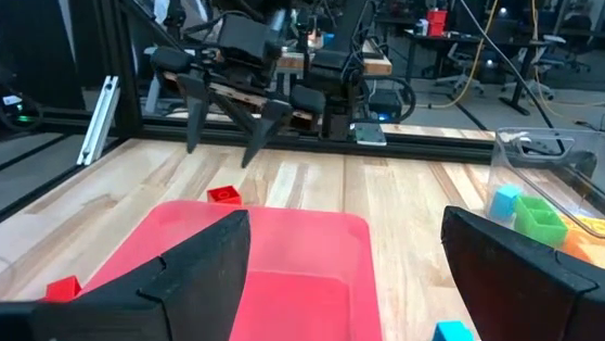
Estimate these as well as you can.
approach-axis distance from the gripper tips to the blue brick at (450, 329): 9.7cm.
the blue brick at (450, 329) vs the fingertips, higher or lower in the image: Lower.
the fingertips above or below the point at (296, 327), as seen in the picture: Above.
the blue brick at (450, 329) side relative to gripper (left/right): Right.
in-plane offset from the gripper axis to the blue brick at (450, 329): 8.2cm to the right; 13.9cm down.
